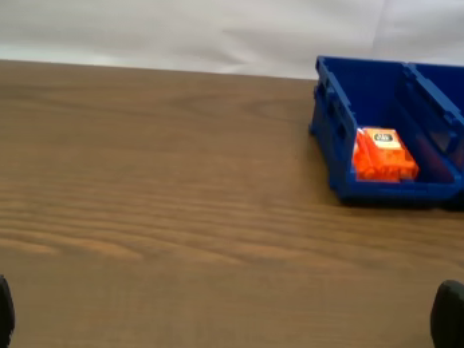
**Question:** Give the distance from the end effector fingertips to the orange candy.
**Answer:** 31.6 cm.

